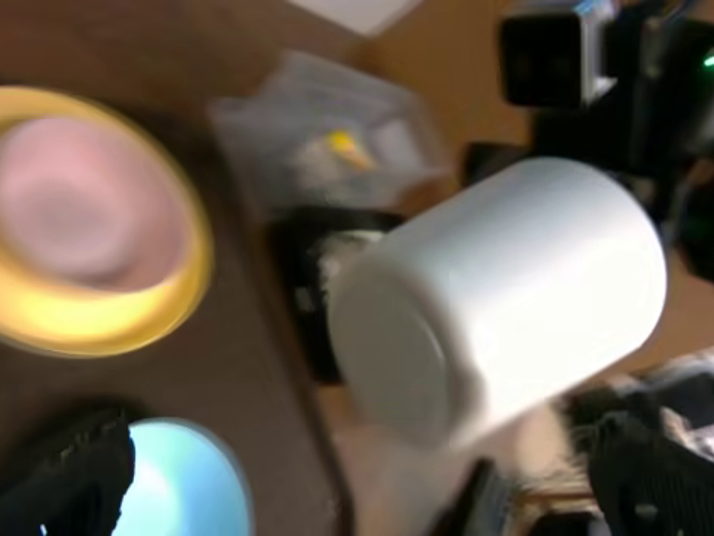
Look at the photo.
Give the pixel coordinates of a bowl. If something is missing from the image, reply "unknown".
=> (x=503, y=298)
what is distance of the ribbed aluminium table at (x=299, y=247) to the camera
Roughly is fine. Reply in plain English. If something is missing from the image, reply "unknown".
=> unknown
